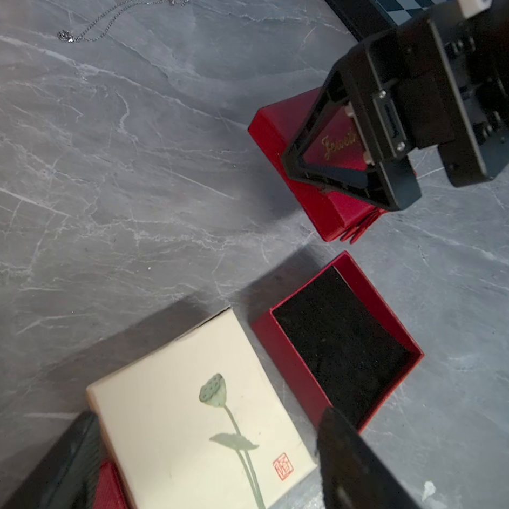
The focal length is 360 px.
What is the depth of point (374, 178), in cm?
16.5
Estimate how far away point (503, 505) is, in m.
0.25
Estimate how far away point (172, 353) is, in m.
0.19
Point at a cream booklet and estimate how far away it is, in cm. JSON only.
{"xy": [210, 452], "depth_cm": 17.7}
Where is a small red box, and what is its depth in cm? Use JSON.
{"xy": [304, 382], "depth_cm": 22.7}
